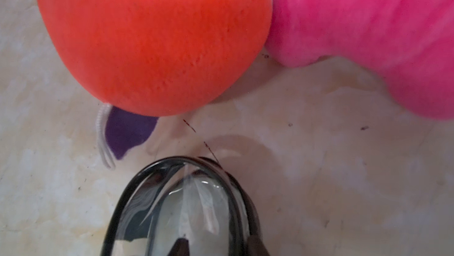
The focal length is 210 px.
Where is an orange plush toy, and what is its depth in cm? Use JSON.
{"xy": [156, 20], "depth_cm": 7.3}
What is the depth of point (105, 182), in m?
0.157
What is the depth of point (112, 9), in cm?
7.3
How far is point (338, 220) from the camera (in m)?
0.113
